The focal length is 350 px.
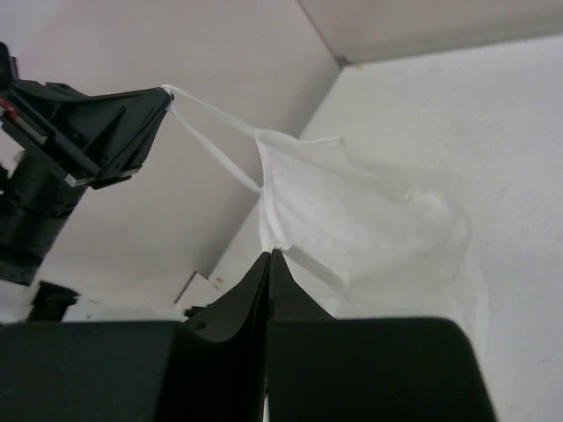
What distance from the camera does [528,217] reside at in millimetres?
457

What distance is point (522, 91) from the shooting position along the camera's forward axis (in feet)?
1.829

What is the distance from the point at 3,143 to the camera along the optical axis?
1.880 feet

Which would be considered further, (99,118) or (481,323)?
(481,323)

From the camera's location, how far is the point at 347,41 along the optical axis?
0.919 meters

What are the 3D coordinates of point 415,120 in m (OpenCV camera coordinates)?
(0.259, -0.182, 0.673)

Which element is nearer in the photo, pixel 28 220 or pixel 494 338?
pixel 28 220

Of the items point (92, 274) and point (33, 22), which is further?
point (92, 274)

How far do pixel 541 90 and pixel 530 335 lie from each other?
1.257ft

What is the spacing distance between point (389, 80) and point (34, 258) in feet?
2.463

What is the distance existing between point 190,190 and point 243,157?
167 millimetres

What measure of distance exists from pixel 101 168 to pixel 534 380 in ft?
1.580

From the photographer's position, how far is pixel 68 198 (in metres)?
0.305

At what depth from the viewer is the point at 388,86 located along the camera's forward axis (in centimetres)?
78.0

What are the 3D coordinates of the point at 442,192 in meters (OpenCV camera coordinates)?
(0.255, -0.035, 0.553)

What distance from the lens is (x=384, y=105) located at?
2.478 feet

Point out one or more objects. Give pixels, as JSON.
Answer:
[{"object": "strap", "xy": [212, 109]}]

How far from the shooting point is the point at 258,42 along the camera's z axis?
86.8cm
